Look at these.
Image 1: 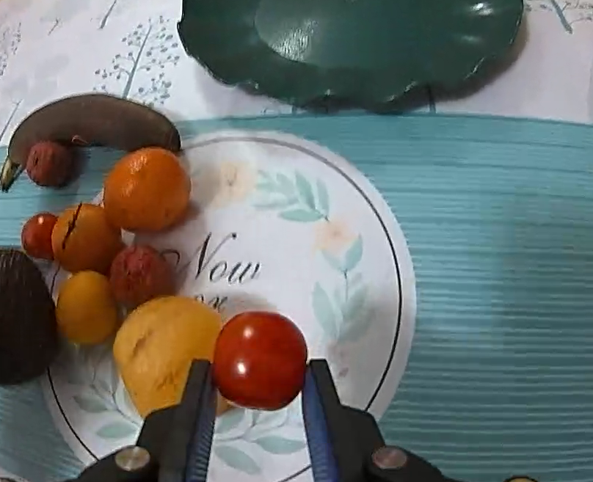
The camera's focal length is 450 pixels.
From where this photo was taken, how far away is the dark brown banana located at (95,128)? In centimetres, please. 24.9 centimeters.
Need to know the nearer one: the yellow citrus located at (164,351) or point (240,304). The yellow citrus located at (164,351) sits closer.
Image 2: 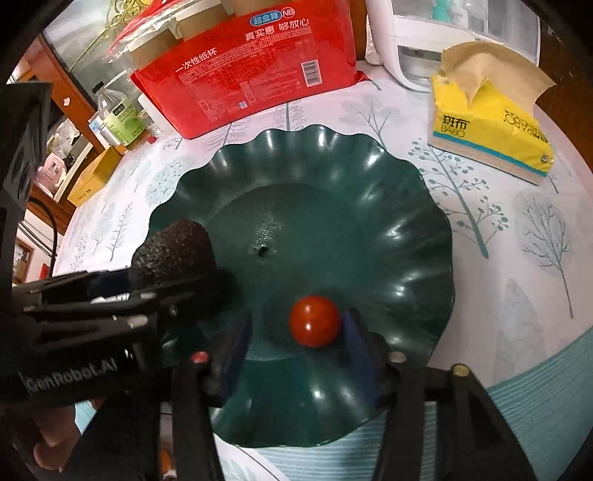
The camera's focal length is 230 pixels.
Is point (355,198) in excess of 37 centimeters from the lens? no
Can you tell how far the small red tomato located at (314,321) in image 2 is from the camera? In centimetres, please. Its depth is about 10.8 centimeters.
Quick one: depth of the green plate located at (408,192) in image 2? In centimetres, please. Roughly 13.0 centimeters from the viewpoint.
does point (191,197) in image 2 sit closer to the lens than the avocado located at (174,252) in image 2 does no
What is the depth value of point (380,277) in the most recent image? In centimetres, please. Estimated at 12.6 centimeters.
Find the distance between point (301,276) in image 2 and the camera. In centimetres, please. That's 14.2 centimeters.
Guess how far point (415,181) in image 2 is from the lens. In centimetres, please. It's 12.8 centimeters away.
